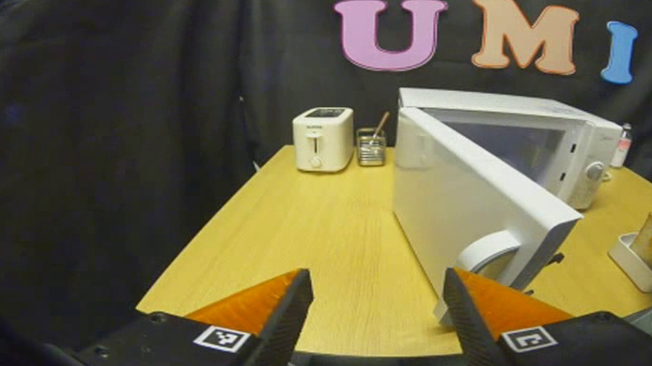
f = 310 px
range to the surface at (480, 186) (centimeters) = 22.8
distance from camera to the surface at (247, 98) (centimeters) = 90.5
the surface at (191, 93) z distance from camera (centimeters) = 72.9
